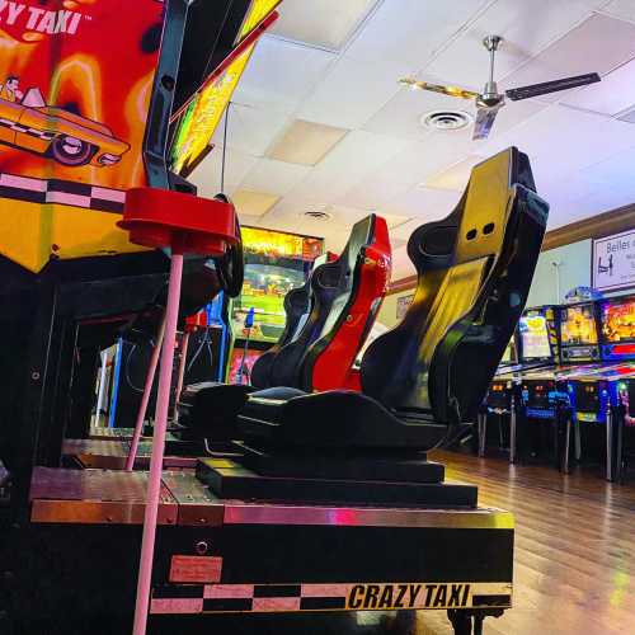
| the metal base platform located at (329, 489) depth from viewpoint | 2.4 m |
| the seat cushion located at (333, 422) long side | 0.5 m |
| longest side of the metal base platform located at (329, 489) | 0.7 m |
